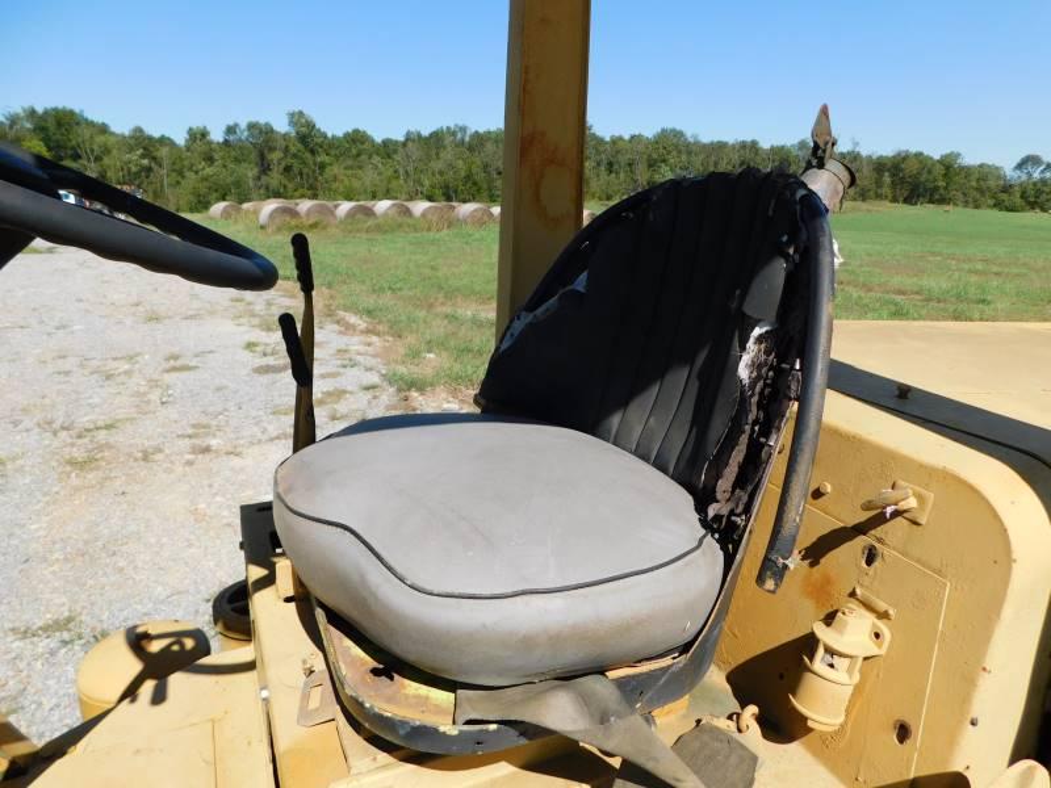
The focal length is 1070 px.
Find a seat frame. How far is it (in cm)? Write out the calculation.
Pixel: (650, 673)
Endpoints: (398, 744), (828, 361)
Apparent size = sqrt((828 - 398)**2 + (744 - 361)**2) = 576 px
Real size ~ 56.0 cm
Distance from the camera = focal length * real size / apparent size = 1070 * 56.0 / 576 = 104.0 cm
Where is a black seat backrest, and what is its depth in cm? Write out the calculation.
Pixel: (668, 330)
Endpoints: (570, 427), (807, 191)
Apparent size = sqrt((807 - 570)**2 + (427 - 191)**2) = 334 px
Real size ~ 40.9 cm
Distance from the camera = focal length * real size / apparent size = 1070 * 40.9 / 334 = 131.0 cm
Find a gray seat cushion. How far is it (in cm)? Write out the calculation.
Pixel: (498, 544)
Endpoints: (273, 504), (719, 583)
Apparent size = sqrt((719 - 273)**2 + (583 - 504)**2) = 453 px
Real size ~ 43.7 cm
Distance from the camera = focal length * real size / apparent size = 1070 * 43.7 / 453 = 103.2 cm
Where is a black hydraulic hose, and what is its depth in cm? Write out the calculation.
Pixel: (807, 394)
Endpoints: (775, 591), (823, 205)
Apparent size = sqrt((823 - 775)**2 + (591 - 205)**2) = 389 px
Real size ~ 37.7 cm
Distance from the camera = focal length * real size / apparent size = 1070 * 37.7 / 389 = 103.7 cm
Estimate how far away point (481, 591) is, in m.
0.96
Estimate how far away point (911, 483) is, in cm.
111.8
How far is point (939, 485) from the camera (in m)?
1.09
